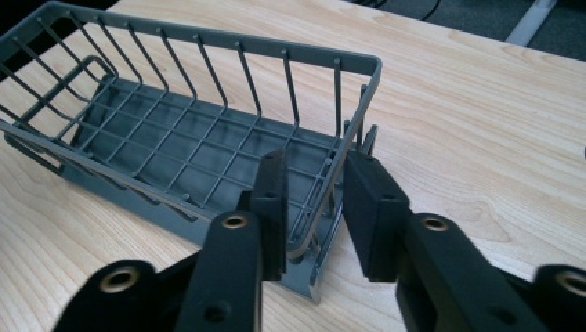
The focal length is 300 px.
Q: What's the distance from my viewpoint to the spot at pixel column 270, row 202?
A: 3.0 inches.
Q: What's the distance from my viewpoint to the basket @ column 172, row 145?
A: 8.9 inches.
Q: What's the distance from my viewpoint to the spot at pixel column 445, row 140?
A: 8.6 inches.
Q: What's the distance from my viewpoint to the spot at pixel column 491, row 15?
A: 47.5 inches.
Q: What's the distance from my viewpoint to the spot at pixel column 545, row 257?
A: 6.7 inches.
Q: What's the distance from my viewpoint to the spot at pixel column 542, row 97?
A: 8.9 inches.
Q: distance from camera to the spot at pixel column 394, row 93?
A: 9.8 inches.
